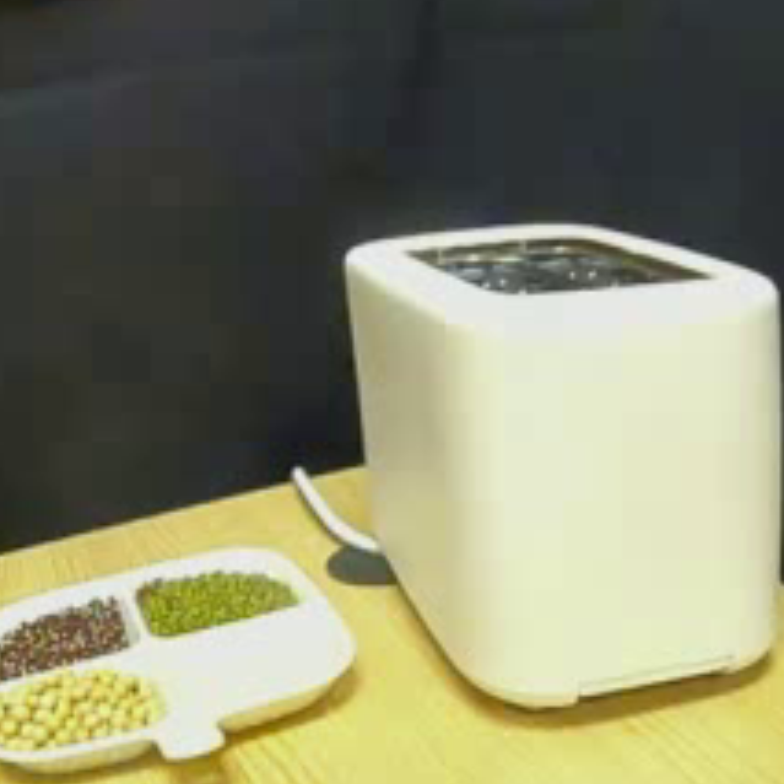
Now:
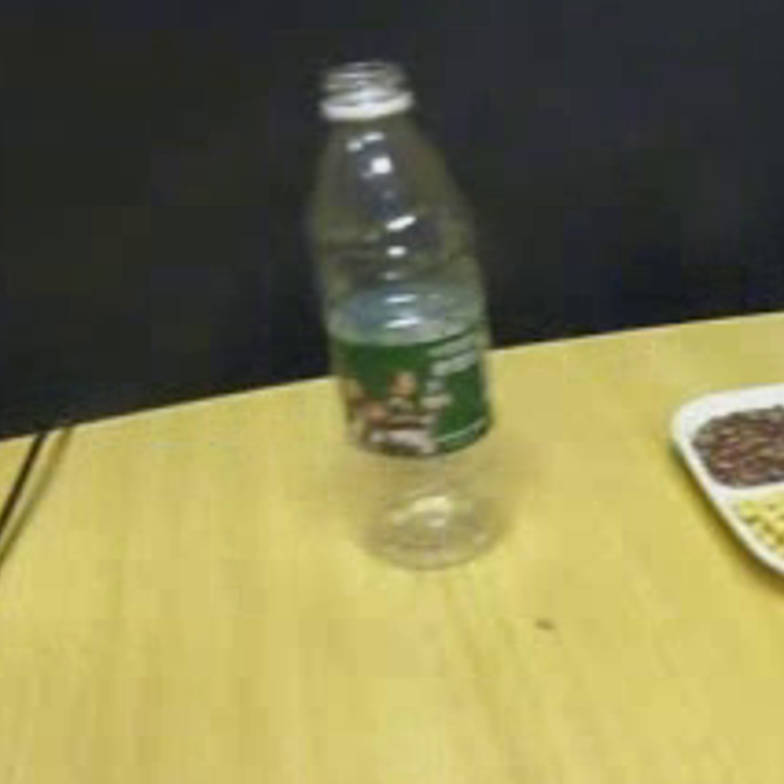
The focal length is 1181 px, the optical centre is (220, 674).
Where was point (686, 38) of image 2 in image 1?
[59, 245]
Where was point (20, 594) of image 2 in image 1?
out of view
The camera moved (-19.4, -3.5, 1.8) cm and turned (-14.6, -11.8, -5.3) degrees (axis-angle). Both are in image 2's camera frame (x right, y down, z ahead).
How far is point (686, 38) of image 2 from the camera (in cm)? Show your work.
In image 1: (59, 245)
Lens distortion: too large to triangulate
Estimated depth ≈ 52.6 cm
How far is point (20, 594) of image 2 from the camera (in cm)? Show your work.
In image 1: out of view, so can't triangulate
Estimated depth ≈ 51.1 cm
